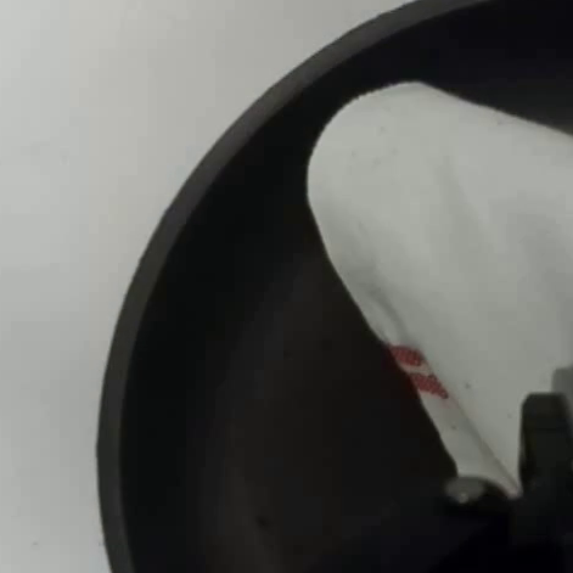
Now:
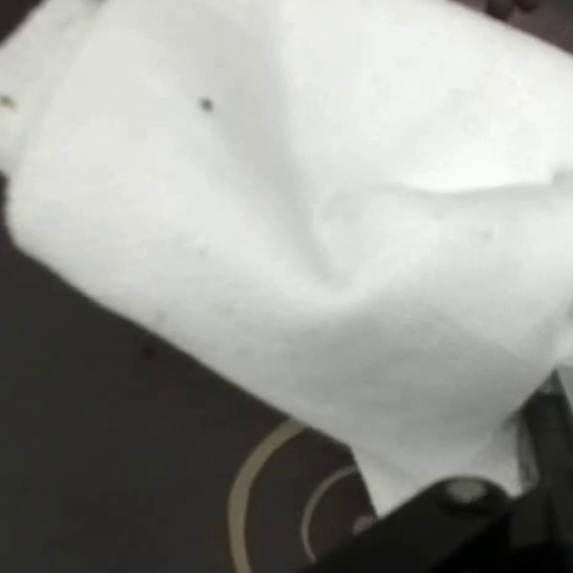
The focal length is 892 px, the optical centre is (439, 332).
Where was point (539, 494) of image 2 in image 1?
on the gripper
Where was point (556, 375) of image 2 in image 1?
moved
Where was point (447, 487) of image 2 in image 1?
on the gripper
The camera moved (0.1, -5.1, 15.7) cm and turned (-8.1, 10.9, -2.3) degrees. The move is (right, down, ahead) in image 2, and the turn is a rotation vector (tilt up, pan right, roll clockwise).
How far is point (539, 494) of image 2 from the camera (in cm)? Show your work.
In image 1: it moves with the camera, so can't triangulate
Depth by eye ≈ 13.1 cm
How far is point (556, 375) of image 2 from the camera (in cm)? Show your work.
In image 1: it moved, so can't triangulate
Depth by eye ≈ 15.9 cm
